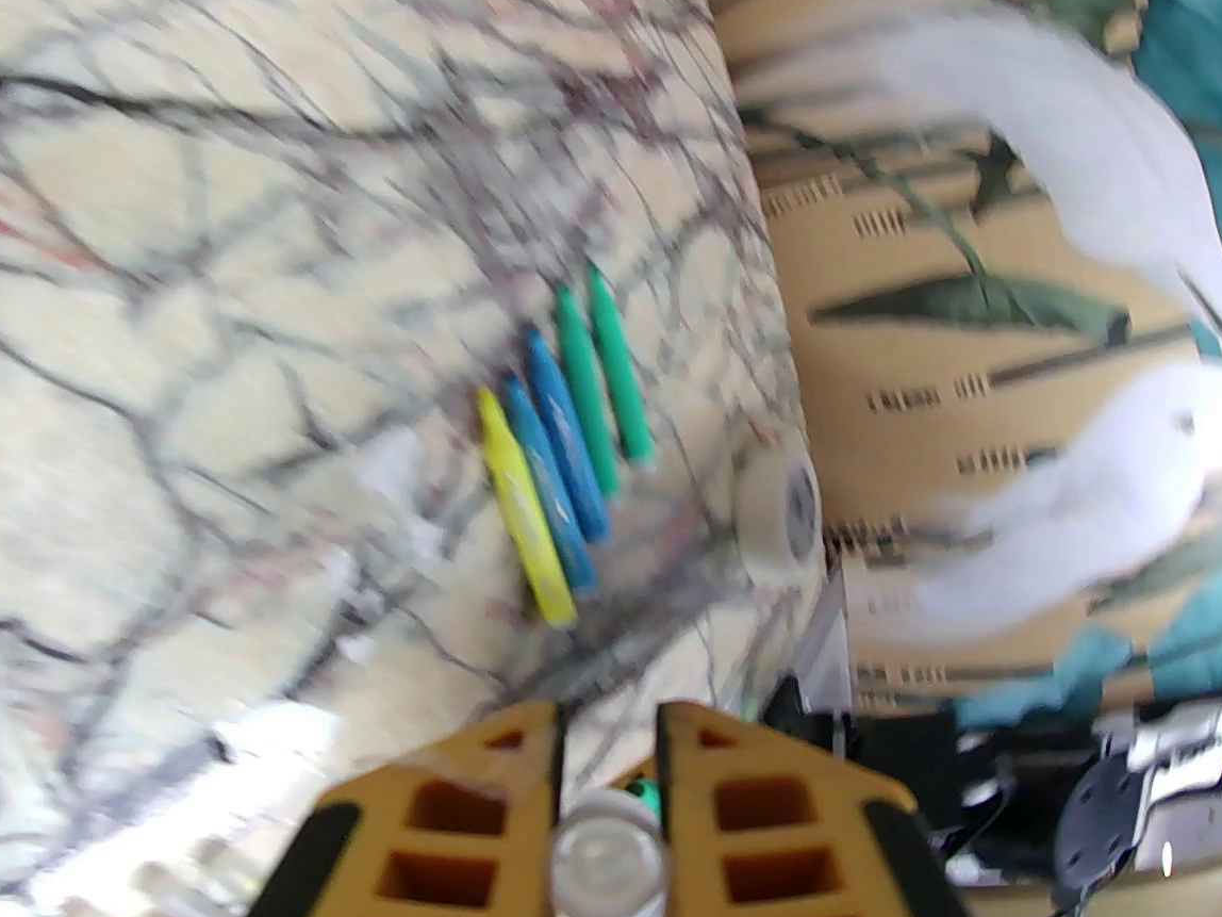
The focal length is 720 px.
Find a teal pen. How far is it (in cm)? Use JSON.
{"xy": [622, 385], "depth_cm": 40.5}
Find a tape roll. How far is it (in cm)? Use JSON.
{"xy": [778, 506], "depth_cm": 53.4}
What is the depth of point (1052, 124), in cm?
57.1
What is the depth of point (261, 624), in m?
0.211
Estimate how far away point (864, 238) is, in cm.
70.1
